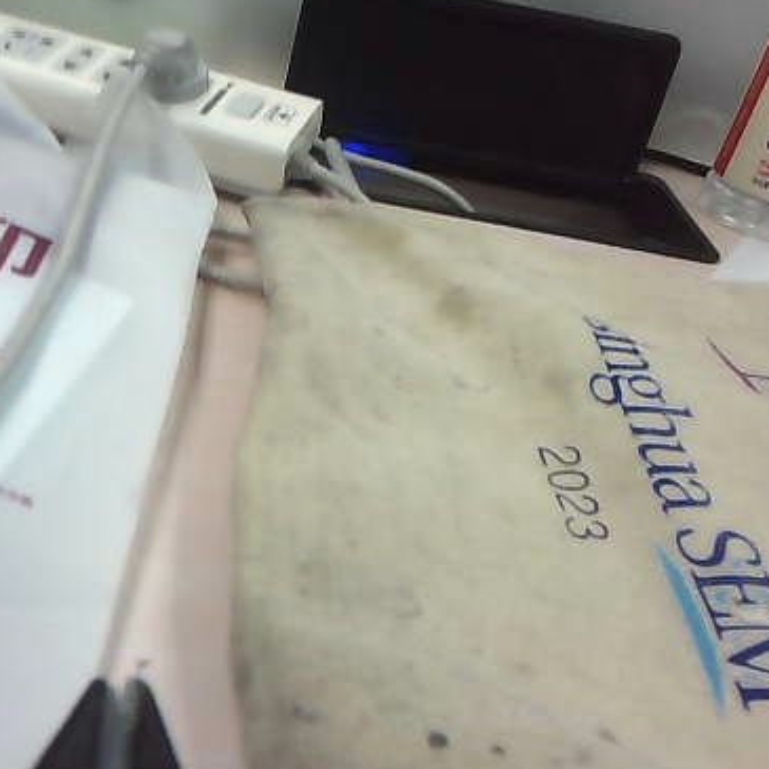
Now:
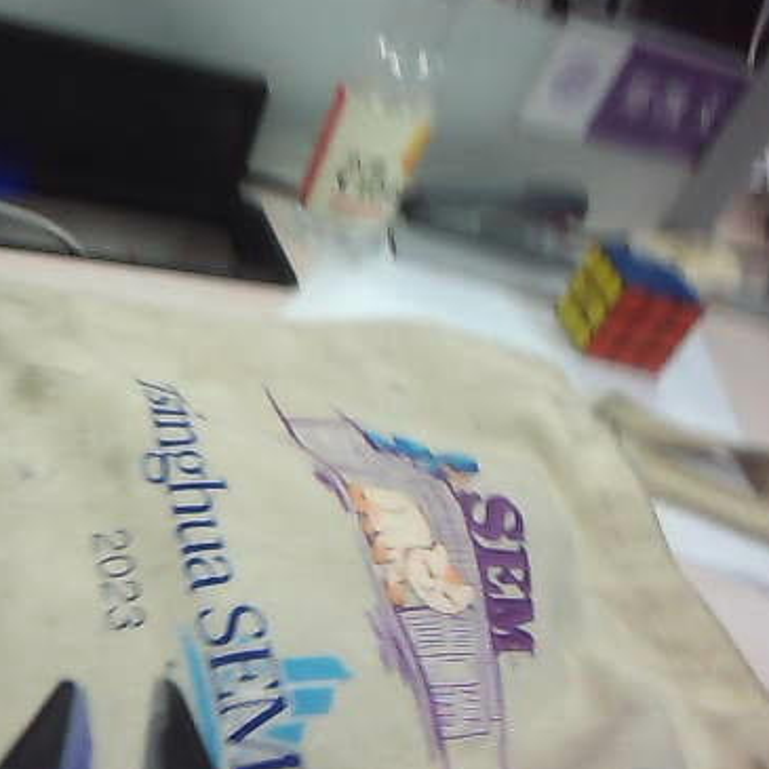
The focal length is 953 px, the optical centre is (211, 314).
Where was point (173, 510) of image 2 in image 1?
[632, 431]
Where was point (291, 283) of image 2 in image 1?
[710, 257]
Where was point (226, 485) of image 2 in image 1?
[691, 413]
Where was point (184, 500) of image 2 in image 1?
[643, 422]
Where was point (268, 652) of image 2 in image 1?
[768, 580]
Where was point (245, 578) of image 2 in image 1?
[727, 506]
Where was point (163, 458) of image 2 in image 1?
[613, 380]
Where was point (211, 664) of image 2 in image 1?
[699, 583]
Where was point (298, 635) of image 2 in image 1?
out of view
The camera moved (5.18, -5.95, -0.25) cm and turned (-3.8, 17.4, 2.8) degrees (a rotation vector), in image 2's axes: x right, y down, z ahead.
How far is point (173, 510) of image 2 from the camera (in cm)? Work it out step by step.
Same point in image 1: (632, 431)
Lens distortion: small
Without the rotation = (632, 431) rotated by (3.8, -17.4, -2.8) degrees = (320, 348)
Shift in y = 348 − 510 = -162 px
Pixels from centre = 348 − 314 = 34 px
Depth = (focal length × move down − pixels from centre × move ahead) / shift = (953 × (-5.95) − 34 × (-0.25)) / (-162) = (-5670.35 − (-8.5)) / (-162) = -5661.85 / (-162) = 34.9 cm
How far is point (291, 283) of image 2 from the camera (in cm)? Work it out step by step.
Same point in image 1: (710, 257)
Lens distortion: small
Without the rotation = (710, 257) rotated by (3.8, -17.4, -2.8) degrees = (381, 186)
Shift in y = 186 − 283 = -97 px
Pixels from centre = 186 − 314 = -128 px
Depth = (focal length × move down − pixels from centre × move ahead) / shift = (953 × (-5.95) − (-128) × (-0.25)) / (-97) = (-5670.35 − 32) / (-97) = -5702.35 / (-97) = 58.8 cm
